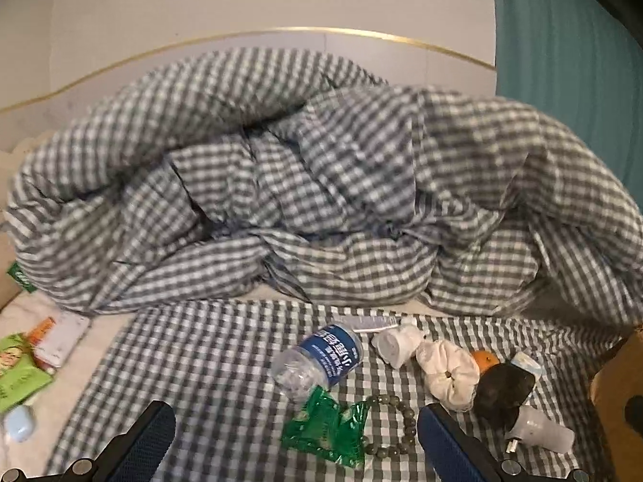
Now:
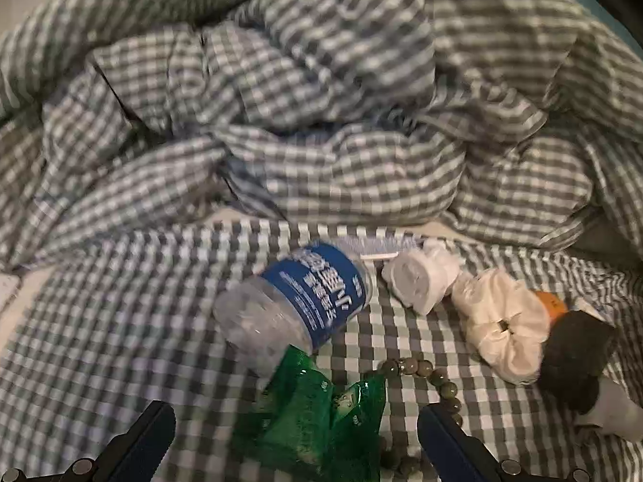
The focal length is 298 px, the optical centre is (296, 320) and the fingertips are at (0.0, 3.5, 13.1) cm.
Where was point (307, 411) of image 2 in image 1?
[325, 419]
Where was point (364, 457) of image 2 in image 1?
[356, 446]
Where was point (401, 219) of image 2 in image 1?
[388, 301]
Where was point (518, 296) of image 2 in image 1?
[458, 356]
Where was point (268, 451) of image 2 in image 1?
[303, 442]
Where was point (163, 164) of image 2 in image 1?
[224, 254]
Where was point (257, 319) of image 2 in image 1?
[298, 370]
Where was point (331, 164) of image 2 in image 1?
[342, 263]
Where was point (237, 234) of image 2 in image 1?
[277, 310]
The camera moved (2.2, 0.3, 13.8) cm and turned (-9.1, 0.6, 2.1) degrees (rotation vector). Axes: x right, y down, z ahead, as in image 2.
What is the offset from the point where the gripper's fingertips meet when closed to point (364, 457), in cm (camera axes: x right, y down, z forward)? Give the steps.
In image 1: (356, 446)
Lens distortion: large, but it has little effect on this depth
Corrected for the turn = (356, 446) rotated by (9.1, -0.6, -2.1) degrees = (353, 391)
Parallax in y = 391 - 457 = -66 px
Pixels from centre = 391 - 320 = 71 px
Depth = (focal length * move down - pixels from centre * move ahead) / parallax = (298 * 0.3 - 71 * 13.8) / (-66) = (89.4 - 979.8) / (-66) = -890.4 / (-66) = 13.5 cm
Right of the camera ≈ 3.4 cm
Down from the camera ≈ 6.9 cm
From the fingertips = (right, down, depth) - fingertips = (3.4, 6.9, 13.5) - (0.0, 3.5, 13.1) = (3.4, 3.4, 0.4) cm
Between the fingers? no
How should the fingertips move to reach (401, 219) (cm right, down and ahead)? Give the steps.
In image 1: (388, 301)
Lens distortion: too large to triangulate
Estimated depth ≈ 26.7 cm
Right of the camera ≈ 10.4 cm
Down from the camera ≈ -9.9 cm
From the fingertips = (right, down, depth) - fingertips = (10.4, -9.9, 26.7) - (0.0, 3.5, 13.1) = (10.4, -13.4, 13.6) cm
Between the fingers? no
